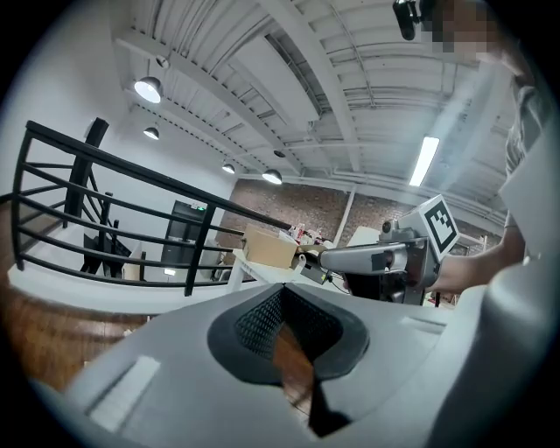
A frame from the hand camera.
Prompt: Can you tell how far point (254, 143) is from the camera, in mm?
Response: 3916 mm

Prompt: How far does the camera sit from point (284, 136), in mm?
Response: 3041 mm

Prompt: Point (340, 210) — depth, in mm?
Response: 3371 mm

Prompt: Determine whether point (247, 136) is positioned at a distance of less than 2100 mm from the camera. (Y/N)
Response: N

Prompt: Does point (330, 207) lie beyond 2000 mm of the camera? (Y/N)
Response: Y

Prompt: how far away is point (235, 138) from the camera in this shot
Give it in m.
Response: 3.929 m

